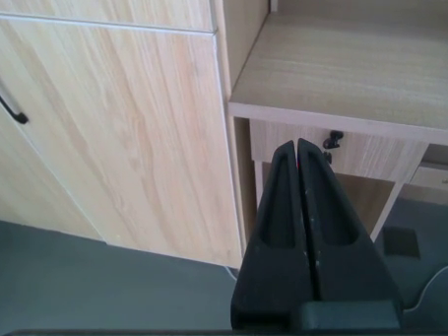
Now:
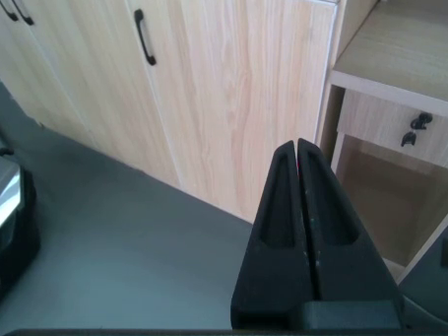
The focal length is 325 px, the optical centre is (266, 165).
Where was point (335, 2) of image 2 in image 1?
[212, 32]
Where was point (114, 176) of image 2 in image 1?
[22, 244]
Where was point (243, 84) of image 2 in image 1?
[137, 129]
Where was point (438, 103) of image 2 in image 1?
[346, 121]
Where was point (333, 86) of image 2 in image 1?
[235, 117]
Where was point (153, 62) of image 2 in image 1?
[23, 120]
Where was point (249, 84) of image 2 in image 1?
[144, 128]
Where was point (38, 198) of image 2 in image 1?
out of view
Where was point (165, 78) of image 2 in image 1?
[46, 135]
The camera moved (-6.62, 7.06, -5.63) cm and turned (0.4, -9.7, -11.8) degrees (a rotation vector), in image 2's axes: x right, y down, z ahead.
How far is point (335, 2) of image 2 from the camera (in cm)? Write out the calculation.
In image 1: (212, 32)
Lens distortion: small
Corrected for the turn = (212, 32) rotated by (-0.4, 9.7, 11.8) degrees = (295, 33)
Parallax in x = 295 − 335 = -40 px
Pixels from centre = 295 − 266 = 29 px
Depth = (focal length × move right − pixels from centre × move ahead) ÷ parallax = (325 × (-6.62) − 29 × (-5.63)) ÷ (-40) = (-2151.5 − (-163.27)) ÷ (-40) = -1988.23 ÷ (-40) = 49.7 cm
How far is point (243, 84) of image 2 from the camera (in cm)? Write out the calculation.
In image 1: (137, 129)
Lens distortion: small
Corrected for the turn = (137, 129) rotated by (-0.4, 9.7, 11.8) degrees = (206, 114)
Parallax in x = 206 − 243 = -37 px
Pixels from centre = 206 − 266 = -60 px
Depth = (focal length × move right − pixels from centre × move ahead) ÷ parallax = (325 × (-6.62) − (-60) × (-5.63)) ÷ (-37) = (-2151.5 − 337.8) ÷ (-37) = -2489.3 ÷ (-37) = 67.3 cm
